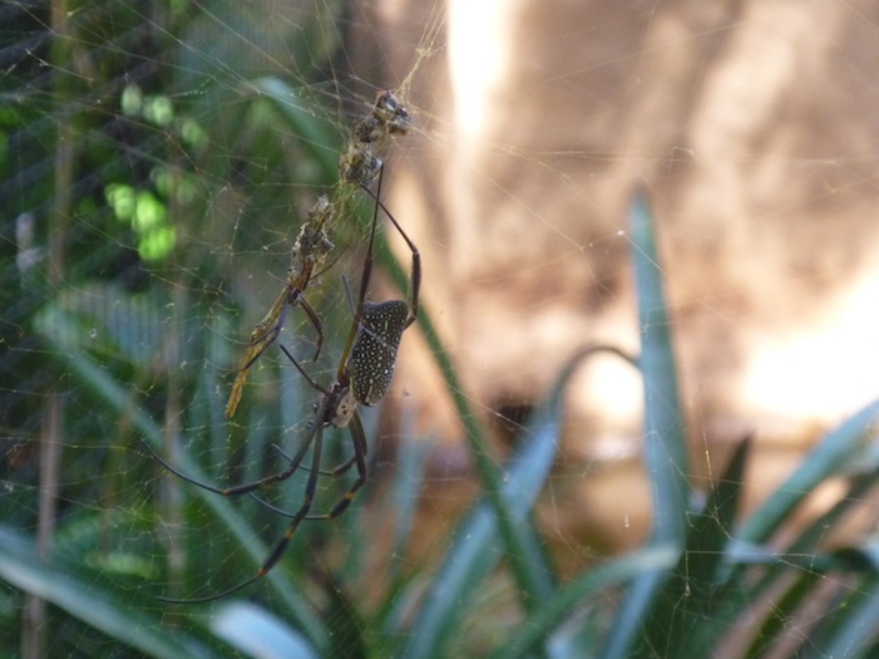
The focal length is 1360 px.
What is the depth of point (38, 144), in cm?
34.9
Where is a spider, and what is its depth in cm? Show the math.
Location: (334, 402)
Edge pixels: (221, 598), (413, 244)
Apparent span = √((413 - 221)² + (598 - 244)²) = 403 px
Real span ≈ 8.5 cm
Depth = focal length × real span / apparent span = 1360 × 8.5 / 403 = 28.7 cm
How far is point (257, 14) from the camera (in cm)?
36.2
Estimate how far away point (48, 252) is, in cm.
33.2
